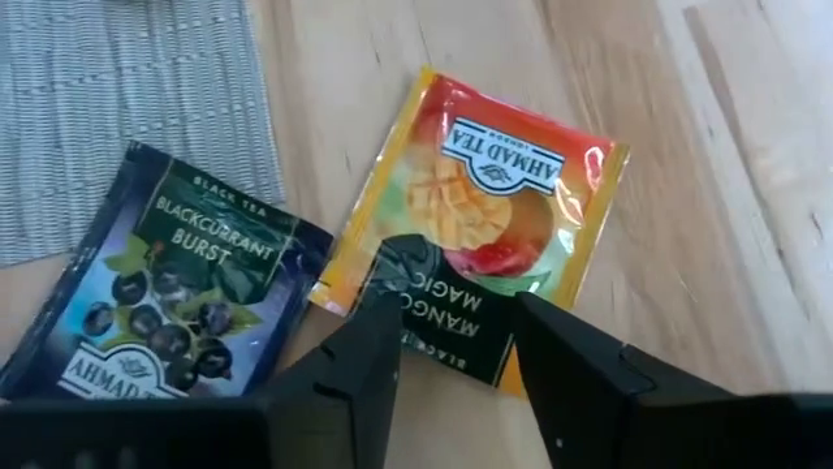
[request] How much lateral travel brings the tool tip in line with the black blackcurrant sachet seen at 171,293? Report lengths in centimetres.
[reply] Best guess: 8 centimetres to the left.
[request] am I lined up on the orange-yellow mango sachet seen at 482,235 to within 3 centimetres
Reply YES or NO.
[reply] YES
